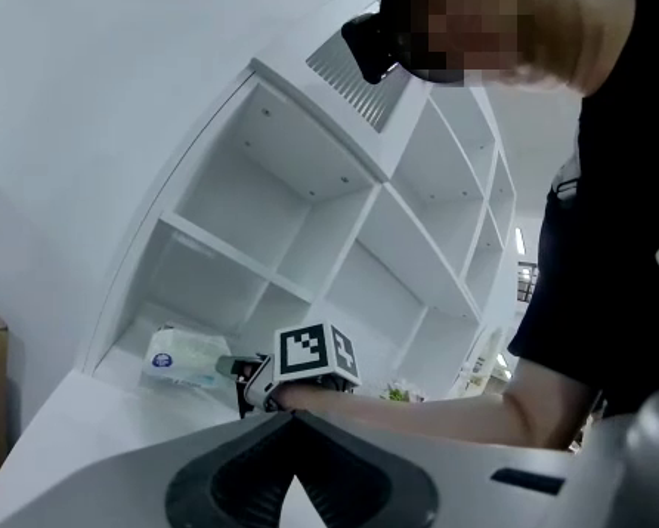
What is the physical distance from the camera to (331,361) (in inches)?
7.99

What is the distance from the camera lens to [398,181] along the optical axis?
2.574ft

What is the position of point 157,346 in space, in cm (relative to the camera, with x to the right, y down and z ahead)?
(-24.4, 11.4, 24.4)

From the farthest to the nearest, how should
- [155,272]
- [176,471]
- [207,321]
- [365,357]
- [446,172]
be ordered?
[365,357] > [446,172] > [207,321] > [155,272] > [176,471]

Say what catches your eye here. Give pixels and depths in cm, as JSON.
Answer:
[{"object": "pack", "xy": [183, 355], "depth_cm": 26.0}]

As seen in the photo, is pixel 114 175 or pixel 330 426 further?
pixel 114 175

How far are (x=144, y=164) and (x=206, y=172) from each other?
18.3 cm

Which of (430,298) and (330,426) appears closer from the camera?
(330,426)

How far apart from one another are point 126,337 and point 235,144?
0.474 metres

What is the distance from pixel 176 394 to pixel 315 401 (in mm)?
249

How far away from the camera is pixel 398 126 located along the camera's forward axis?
0.419 m

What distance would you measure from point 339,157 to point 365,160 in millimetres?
46

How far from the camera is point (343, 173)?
42.0 centimetres

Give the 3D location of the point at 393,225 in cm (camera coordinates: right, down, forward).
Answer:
(15.2, -9.2, 53.6)

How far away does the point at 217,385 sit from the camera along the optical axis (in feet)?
0.923

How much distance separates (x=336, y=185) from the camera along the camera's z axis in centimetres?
46.4

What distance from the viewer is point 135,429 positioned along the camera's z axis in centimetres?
15.6

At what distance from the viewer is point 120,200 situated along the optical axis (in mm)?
258
